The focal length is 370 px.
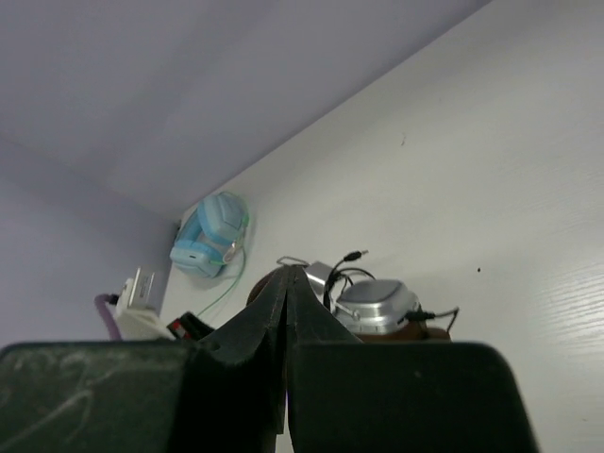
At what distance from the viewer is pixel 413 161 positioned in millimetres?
536

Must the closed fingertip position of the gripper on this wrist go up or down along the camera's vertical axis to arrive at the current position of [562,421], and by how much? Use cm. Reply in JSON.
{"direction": "down", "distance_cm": 13.7}

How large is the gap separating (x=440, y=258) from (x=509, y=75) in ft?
0.88

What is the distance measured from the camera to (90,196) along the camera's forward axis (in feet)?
2.97

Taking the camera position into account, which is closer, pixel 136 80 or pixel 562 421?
pixel 562 421

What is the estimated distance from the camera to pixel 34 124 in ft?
2.55

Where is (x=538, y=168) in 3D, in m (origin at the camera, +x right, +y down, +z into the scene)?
(0.258, -0.067, 0.406)

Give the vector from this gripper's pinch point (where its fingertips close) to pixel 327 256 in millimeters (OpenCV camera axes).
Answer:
(40, 22, 422)

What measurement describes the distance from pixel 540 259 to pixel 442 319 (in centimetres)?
11.5

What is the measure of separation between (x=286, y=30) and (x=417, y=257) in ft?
1.41

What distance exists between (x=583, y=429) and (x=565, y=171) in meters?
0.24

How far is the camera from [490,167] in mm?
447

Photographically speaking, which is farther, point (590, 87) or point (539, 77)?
point (539, 77)

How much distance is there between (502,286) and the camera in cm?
37.8

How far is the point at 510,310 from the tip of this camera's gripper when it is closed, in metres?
0.30

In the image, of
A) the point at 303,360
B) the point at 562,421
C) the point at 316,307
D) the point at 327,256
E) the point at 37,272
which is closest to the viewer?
the point at 303,360

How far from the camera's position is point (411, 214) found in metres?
0.50

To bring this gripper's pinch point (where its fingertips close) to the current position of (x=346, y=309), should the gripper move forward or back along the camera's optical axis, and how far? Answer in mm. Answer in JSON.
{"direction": "forward", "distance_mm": 145}

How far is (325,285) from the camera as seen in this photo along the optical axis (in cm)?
31.7

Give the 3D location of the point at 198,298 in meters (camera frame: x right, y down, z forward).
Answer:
(-0.216, 0.143, 0.765)

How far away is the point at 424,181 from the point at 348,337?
0.46 m

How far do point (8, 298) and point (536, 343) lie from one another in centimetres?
85.9

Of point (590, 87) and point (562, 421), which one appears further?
point (590, 87)

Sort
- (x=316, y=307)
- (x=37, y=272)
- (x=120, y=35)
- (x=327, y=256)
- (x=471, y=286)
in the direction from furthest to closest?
1. (x=37, y=272)
2. (x=120, y=35)
3. (x=327, y=256)
4. (x=471, y=286)
5. (x=316, y=307)

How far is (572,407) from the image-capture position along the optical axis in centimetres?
30.0

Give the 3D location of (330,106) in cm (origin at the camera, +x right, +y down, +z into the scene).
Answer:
(5.3, -24.2, 73.4)

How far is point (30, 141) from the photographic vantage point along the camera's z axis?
81.6cm
